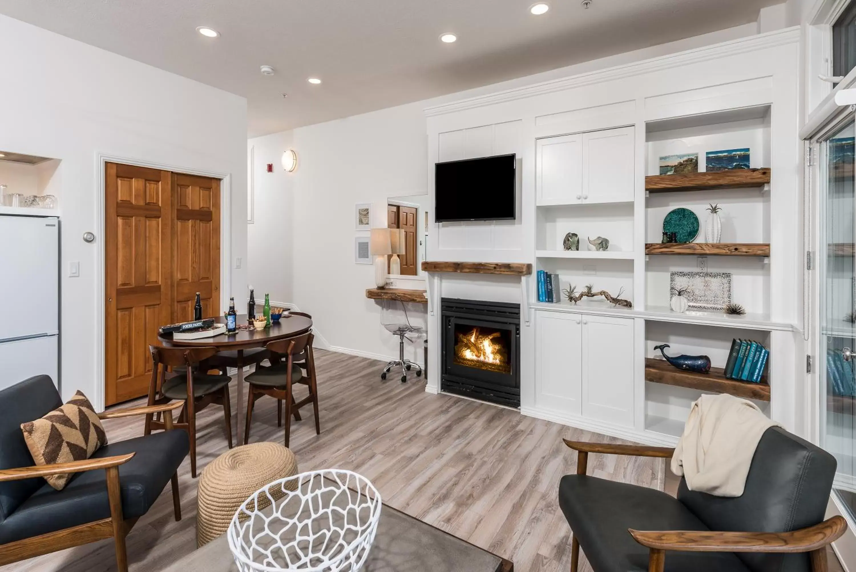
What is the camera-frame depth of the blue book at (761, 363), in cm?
289.1
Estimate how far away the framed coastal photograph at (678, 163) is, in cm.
334.8
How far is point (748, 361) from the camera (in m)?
2.932
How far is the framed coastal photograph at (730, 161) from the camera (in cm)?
318.4
